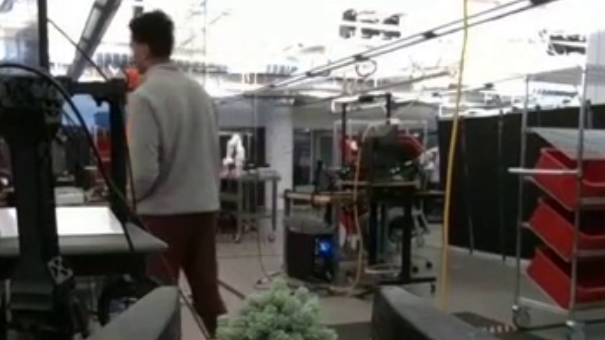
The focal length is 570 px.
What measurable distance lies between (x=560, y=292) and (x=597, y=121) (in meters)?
1.18

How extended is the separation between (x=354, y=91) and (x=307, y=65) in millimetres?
510

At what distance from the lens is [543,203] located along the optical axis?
12.914ft

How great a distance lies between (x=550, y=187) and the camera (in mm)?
3816

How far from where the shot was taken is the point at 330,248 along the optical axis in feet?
15.57

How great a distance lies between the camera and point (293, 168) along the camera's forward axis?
545.1 centimetres

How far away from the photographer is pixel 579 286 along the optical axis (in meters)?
3.62

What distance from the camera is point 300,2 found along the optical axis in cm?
519.7

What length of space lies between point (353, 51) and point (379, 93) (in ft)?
1.49

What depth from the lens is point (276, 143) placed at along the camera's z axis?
540.7 cm

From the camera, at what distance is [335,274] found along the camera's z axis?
471.9 cm

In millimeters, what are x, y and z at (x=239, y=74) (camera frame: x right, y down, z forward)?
(-583, -860, 5159)

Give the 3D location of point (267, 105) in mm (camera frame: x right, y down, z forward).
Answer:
(-344, -596, 5359)

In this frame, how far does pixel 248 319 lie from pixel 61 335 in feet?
0.86

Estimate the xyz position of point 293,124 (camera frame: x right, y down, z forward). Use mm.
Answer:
(-102, -421, 5438)

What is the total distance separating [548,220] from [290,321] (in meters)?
3.58

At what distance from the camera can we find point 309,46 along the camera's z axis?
17.262ft

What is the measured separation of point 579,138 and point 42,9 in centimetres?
340.8
